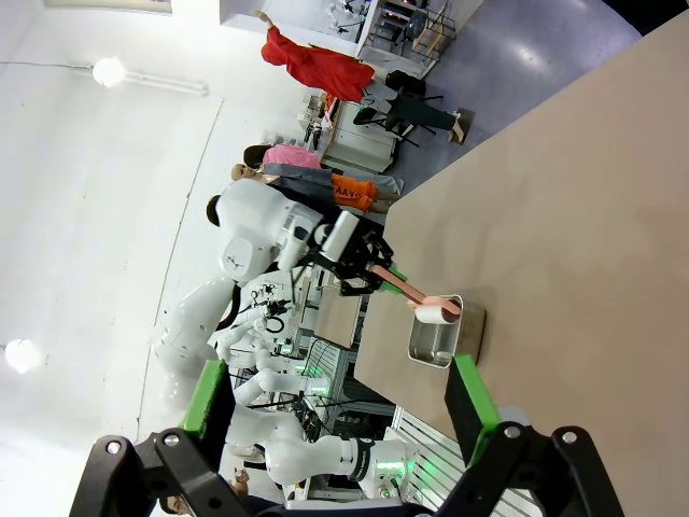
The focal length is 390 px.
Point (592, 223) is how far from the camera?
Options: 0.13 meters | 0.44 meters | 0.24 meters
0.44 meters
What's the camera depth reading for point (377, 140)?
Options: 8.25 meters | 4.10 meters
4.10 meters
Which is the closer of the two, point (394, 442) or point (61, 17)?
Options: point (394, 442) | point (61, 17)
point (394, 442)
